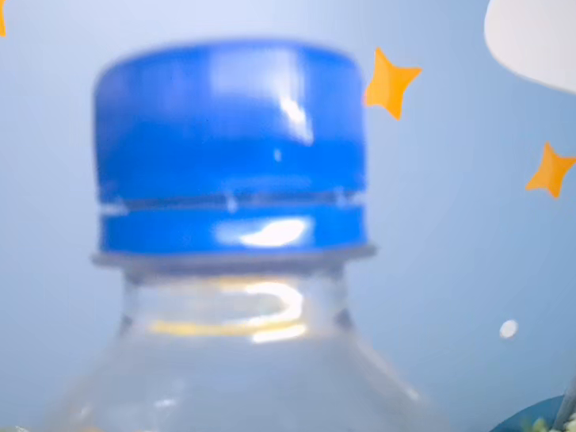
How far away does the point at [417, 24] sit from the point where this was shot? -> about 605 mm
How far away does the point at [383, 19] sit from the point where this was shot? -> about 591 mm
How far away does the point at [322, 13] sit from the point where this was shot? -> about 567 mm
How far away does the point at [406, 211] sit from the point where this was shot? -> about 643 mm
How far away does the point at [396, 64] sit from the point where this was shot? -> about 604 mm
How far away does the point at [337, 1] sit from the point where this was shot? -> about 570 mm
